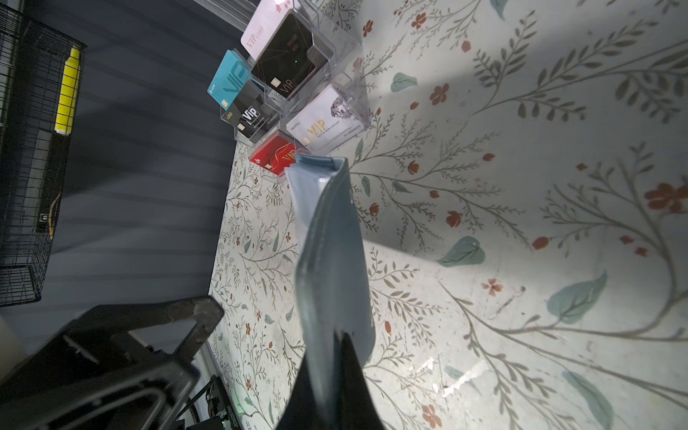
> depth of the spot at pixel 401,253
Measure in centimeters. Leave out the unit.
21.3
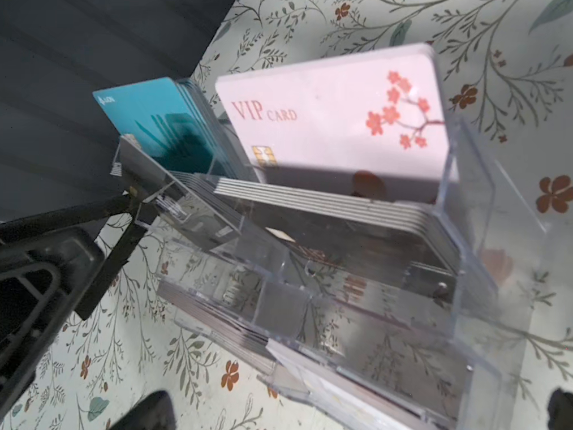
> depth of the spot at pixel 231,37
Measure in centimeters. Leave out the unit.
40.8
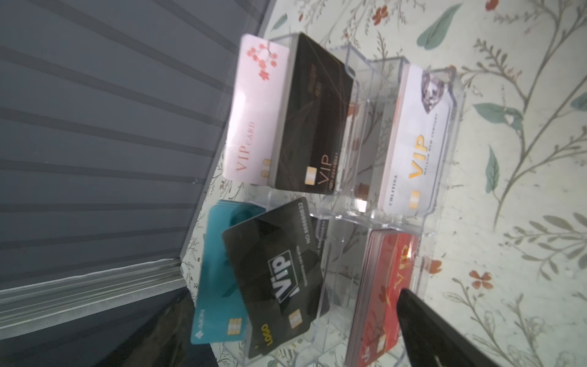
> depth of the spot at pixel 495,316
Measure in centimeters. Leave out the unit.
12.9
